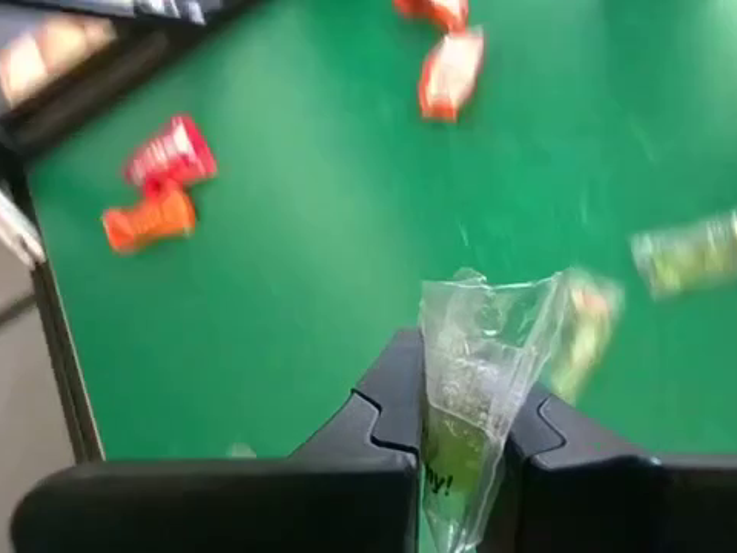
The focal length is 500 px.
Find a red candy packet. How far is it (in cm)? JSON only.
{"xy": [174, 162], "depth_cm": 42.3}
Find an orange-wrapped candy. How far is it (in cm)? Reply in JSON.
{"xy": [160, 217], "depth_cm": 40.4}
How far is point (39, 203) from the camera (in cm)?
47.0
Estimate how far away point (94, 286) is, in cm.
41.7
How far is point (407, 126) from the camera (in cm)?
39.3
